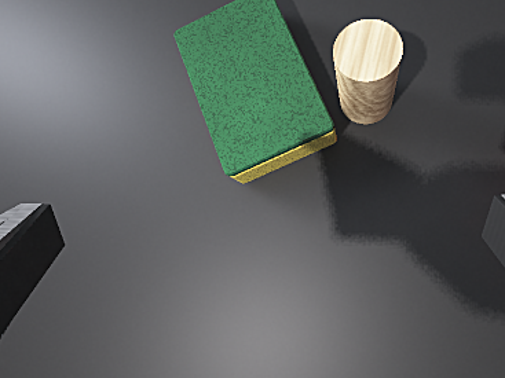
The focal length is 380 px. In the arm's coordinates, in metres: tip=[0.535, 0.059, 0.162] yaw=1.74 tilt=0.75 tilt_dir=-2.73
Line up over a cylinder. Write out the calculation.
Cylinder: at (368, 69)
Spot straight below the gripper: (330, 237)
Gap right in the picture ≈ 0.027 m
Gap up in the picture ≈ 0.080 m
Picture right, in the arm's axes = (cos(yaw), sin(yaw)) = (cos(1.74), sin(1.74)) = (-0.168, 0.986)
Picture up, in the arm's axes = (-sin(yaw), cos(yaw)) = (-0.986, -0.168)
Move = gap right · picture right + gap up · picture up = 0.027 · (-0.168, 0.986) + 0.080 · (-0.986, -0.168) = (-0.083, 0.013) m
Goal = tip + move = (0.535, 0.059) + (-0.083, 0.013) = (0.452, 0.072) m
Length of the move = √((-0.083)² + 0.013²) = 0.084 m
Lined up already (within 0.02 m)? 0.084 ≥ 0.02, so no
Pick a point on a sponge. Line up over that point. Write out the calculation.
Sponge: at (253, 87)
Spot straight below the gripper: (330, 237)
Gap right in the picture ≈ -0.041 m
Gap up in the picture ≈ 0.092 m
Picture right, in the arm's axes = (cos(yaw), sin(yaw)) = (cos(1.74), sin(1.74)) = (-0.168, 0.986)
Picture up, in the arm's axes = (-sin(yaw), cos(yaw)) = (-0.986, -0.168)
Move = gap right · picture right + gap up · picture up = -0.041 · (-0.168, 0.986) + 0.092 · (-0.986, -0.168) = (-0.084, -0.056) m
Goal = tip + move = (0.535, 0.059) + (-0.084, -0.056) = (0.451, 0.003) m
Length of the move = √((-0.084)² + (-0.056)²) = 0.101 m
Lined up already (within 0.02 m)? 0.101 ≥ 0.02, so no
